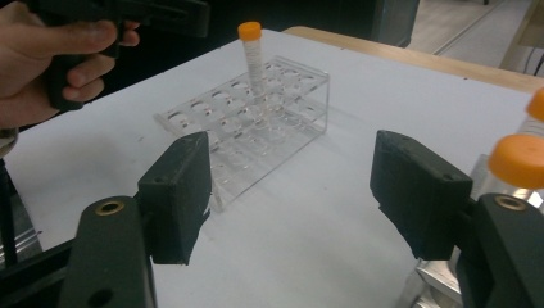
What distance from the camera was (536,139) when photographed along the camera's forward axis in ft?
0.35

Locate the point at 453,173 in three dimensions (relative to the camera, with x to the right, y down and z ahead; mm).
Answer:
(48, 5, 74)

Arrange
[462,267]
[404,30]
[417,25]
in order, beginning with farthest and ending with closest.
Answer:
[417,25], [404,30], [462,267]

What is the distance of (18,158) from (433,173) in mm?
437

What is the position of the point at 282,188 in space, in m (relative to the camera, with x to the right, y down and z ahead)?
(0.011, 0.033, 0.269)

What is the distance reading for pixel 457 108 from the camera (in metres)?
0.34

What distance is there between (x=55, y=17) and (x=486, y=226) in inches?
10.22

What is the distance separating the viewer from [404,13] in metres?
1.68

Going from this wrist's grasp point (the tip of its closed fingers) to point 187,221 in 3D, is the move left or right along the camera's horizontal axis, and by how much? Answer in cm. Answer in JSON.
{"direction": "left", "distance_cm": 3.2}

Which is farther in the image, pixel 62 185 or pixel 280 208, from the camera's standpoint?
pixel 62 185

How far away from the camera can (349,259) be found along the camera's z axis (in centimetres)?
21.1

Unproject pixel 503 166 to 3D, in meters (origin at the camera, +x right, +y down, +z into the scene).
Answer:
(0.089, 0.005, 0.106)

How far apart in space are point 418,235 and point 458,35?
107.45 inches

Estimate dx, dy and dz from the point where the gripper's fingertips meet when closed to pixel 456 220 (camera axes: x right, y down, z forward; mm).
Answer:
(40, 11, -39)

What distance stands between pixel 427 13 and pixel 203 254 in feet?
10.33

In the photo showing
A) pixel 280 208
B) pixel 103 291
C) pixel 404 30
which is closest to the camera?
pixel 103 291

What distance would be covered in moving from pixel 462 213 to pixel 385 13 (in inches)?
67.20

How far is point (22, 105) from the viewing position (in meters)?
0.22

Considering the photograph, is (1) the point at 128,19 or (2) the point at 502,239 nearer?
(2) the point at 502,239

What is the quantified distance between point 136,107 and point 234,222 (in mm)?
261

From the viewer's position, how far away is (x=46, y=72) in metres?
0.22

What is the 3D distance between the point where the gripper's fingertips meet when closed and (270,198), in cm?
15.3

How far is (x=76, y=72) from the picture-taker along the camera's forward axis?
0.21 metres

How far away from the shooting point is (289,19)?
1.24 metres

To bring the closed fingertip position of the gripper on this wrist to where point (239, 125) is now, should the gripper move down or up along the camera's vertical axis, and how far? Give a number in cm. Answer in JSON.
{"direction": "up", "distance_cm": 3.1}

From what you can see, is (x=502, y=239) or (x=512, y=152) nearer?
(x=502, y=239)

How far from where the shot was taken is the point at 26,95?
217mm
